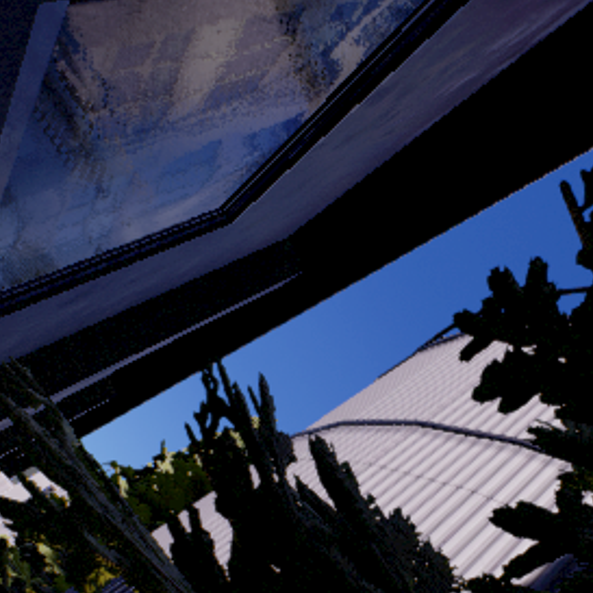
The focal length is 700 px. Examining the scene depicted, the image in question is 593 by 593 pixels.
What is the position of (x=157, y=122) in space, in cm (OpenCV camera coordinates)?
(-65, -83, 406)

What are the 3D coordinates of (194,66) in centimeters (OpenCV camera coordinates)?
(-41, -99, 361)

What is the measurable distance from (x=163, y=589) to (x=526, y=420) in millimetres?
6222

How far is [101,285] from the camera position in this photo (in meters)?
6.72

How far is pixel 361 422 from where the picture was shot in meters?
8.88

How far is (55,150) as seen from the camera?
12.3 feet

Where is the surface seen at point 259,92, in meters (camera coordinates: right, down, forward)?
(-0.14, -1.10, 4.40)

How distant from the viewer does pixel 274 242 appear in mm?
10164

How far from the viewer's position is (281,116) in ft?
16.6

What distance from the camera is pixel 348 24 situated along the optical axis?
4.08m

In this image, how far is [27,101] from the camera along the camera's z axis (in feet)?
9.25

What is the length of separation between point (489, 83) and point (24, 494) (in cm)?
4162

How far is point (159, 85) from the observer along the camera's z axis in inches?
143

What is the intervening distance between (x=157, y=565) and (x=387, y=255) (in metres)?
7.36

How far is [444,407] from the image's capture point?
26.8 ft
